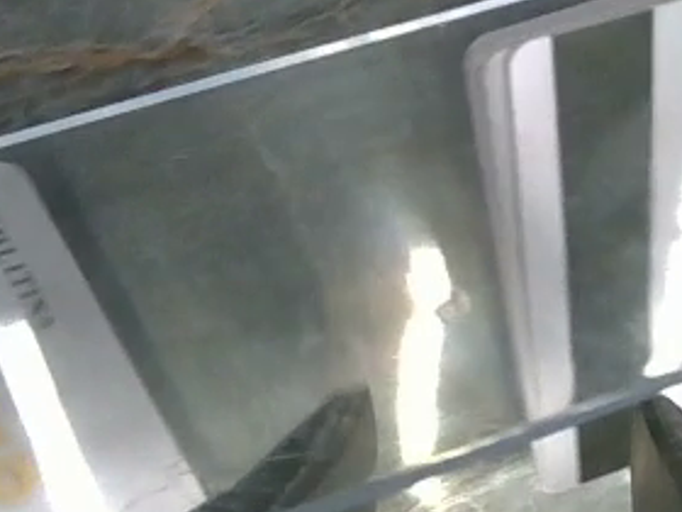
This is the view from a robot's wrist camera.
How far back from the lens is the point at <371, 220>? I need it in centimetres. Just the number. Answer: 14.3
Using depth, how far is the point at <137, 118> from the point at <115, 425>? I need it in centimetres. Just the number. Answer: 4.8
distance camera the point at <40, 242>
I need it in centimetres. Just the number. Answer: 13.2
Need depth of the point at <137, 118> from the camera. I need it in centimetres. Just the number. Answer: 12.6
What is the depth value of the point at <274, 198>? I need it in centimetres. Just the number. Answer: 13.7
If I'm looking through this camera, how far away is the point at <225, 18>? I need it in centimetres. Just the number. Answer: 12.1
What's the camera's distance to the point at <615, 71>? I need it in centimetres. Just the number. Answer: 13.6
Can you measure the point at <40, 242> to the point at <615, 71>? I need it in centimetres. Just the number. Answer: 7.5
